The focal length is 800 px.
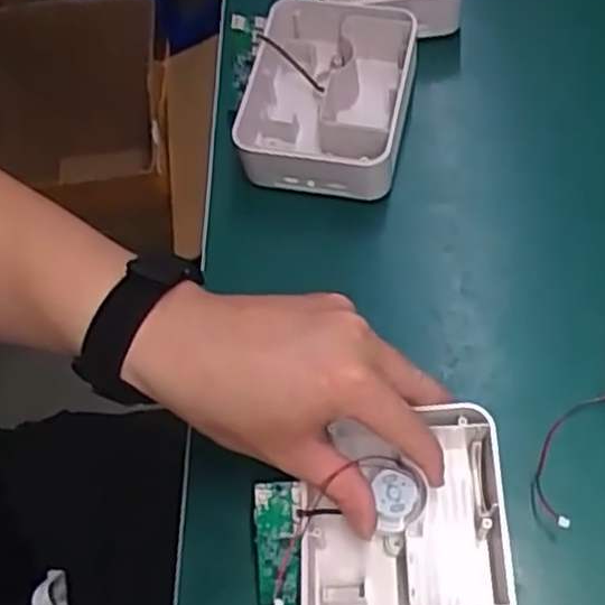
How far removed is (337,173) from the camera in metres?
0.494

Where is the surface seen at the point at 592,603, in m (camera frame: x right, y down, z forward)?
(0.148, 0.154, 0.389)

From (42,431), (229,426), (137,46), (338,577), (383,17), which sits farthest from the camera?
(137,46)

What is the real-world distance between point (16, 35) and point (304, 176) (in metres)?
0.883

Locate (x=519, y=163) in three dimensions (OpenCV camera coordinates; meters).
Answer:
(0.137, -0.088, 0.497)

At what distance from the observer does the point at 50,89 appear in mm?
1260

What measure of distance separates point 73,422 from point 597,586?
401 mm

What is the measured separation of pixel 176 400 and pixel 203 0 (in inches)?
43.10

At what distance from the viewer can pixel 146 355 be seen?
359 mm

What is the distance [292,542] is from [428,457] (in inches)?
3.07

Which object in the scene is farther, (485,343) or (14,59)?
(14,59)

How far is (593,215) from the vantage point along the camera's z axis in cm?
48.6

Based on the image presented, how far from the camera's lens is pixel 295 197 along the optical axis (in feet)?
1.740

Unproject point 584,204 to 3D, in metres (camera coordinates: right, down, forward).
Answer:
(0.176, -0.061, 0.487)

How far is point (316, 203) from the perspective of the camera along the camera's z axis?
0.527m

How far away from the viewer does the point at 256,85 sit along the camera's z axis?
1.762 ft

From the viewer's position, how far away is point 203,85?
117.4 centimetres

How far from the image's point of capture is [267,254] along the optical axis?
555 millimetres

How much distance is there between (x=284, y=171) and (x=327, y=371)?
196 millimetres

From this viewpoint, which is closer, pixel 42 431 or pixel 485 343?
pixel 485 343

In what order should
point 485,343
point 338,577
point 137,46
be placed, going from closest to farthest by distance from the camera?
point 338,577 < point 485,343 < point 137,46

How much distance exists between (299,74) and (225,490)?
0.935 feet
